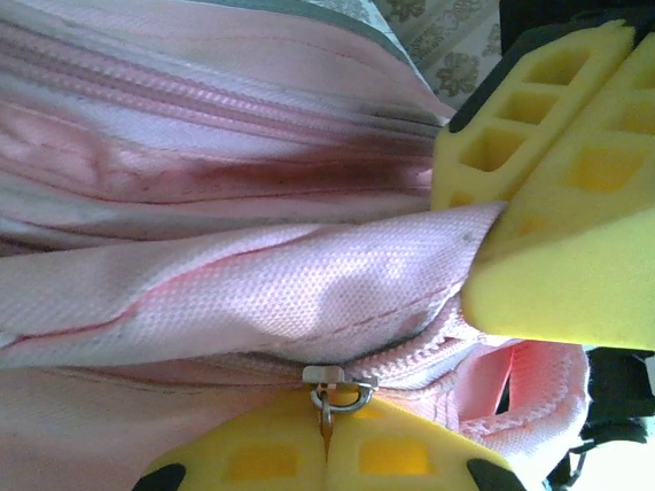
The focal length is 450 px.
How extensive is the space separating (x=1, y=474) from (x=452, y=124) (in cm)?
13.1

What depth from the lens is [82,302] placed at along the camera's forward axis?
77 mm

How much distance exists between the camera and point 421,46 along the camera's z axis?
27.84 inches

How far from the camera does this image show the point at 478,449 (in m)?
0.067

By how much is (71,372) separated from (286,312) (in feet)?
0.213

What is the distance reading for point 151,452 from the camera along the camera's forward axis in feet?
0.326

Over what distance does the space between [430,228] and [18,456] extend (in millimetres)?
106

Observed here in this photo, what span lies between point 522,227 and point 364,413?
0.042 metres

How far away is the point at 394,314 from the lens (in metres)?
0.075

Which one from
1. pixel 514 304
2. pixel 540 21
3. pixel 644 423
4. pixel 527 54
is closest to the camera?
pixel 514 304

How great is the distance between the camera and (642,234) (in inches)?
2.59

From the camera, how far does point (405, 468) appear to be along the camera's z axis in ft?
0.224

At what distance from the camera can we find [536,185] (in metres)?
0.077

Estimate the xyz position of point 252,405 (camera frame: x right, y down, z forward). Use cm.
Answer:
(-1.5, 3.3, 9.2)

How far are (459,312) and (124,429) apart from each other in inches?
3.09

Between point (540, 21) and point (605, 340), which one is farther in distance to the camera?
point (540, 21)

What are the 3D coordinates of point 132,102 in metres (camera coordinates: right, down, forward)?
(-0.047, -0.034, 0.105)

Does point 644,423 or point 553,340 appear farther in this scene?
point 644,423

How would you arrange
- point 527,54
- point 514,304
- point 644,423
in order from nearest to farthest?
point 514,304 → point 527,54 → point 644,423

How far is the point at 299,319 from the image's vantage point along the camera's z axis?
0.071m

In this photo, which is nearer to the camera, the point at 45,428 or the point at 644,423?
the point at 45,428

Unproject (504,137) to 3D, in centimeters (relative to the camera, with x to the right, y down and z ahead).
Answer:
(3.5, -2.1, 8.9)

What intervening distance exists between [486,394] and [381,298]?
0.265ft
